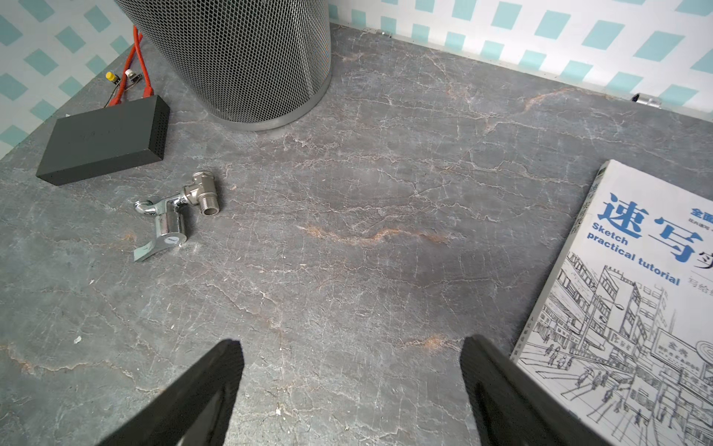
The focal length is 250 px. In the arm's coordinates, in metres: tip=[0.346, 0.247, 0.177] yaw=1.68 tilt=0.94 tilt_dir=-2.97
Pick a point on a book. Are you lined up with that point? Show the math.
Book: at (637, 294)
Spot straight below the gripper: (366, 355)
Offset right in the image: about 0.265 m
Offset up in the image: about 0.052 m
Image right, in the arm's axes = (cos(yaw), sin(yaw)) = (cos(1.68), sin(1.68)) = (-0.109, 0.994)
Image up, in the arm's axes = (-sin(yaw), cos(yaw)) = (-0.994, -0.109)
Move = offset right * image right + offset up * image up = 0.265 * (-0.109, 0.994) + 0.052 * (-0.994, -0.109) = (-0.081, 0.258) m
Target = tip + move = (0.346, 0.247) + (-0.081, 0.258) = (0.265, 0.505) m
Distance to move = sqrt((-0.081)^2 + 0.258^2) = 0.270 m
Lined up (within 0.02 m)? 0.270 >= 0.02, so no
